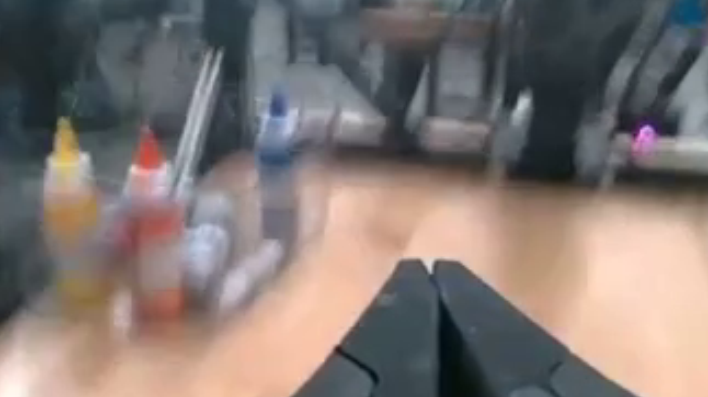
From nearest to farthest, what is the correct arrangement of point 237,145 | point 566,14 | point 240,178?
point 566,14 < point 240,178 < point 237,145

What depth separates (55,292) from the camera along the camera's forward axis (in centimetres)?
48.4

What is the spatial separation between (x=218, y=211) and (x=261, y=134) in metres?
0.070

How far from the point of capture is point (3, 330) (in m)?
0.468

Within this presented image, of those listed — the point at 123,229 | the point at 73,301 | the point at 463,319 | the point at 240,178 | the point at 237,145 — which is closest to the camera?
the point at 463,319

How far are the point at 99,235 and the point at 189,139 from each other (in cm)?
30.4

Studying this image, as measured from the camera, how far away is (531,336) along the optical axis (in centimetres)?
8.1

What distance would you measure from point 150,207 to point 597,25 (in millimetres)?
398

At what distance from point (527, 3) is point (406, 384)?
0.598 m

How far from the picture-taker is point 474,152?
76.0 cm

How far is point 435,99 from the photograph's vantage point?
2.469ft

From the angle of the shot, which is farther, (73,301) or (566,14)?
(566,14)

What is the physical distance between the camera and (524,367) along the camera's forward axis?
0.073 metres

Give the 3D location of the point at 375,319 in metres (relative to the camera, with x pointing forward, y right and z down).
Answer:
(0.087, 0.003, 0.015)

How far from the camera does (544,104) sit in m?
0.718

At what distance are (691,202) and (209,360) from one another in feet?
1.664

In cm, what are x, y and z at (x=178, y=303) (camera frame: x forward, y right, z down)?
(46.4, -11.4, 6.8)

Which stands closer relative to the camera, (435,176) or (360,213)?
(360,213)

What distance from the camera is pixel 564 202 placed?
69.7cm

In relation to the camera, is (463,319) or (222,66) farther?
(222,66)

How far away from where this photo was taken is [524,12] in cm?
61.9

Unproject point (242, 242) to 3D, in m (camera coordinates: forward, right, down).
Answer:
(0.557, -0.087, 0.034)

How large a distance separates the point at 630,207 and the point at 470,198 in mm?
153
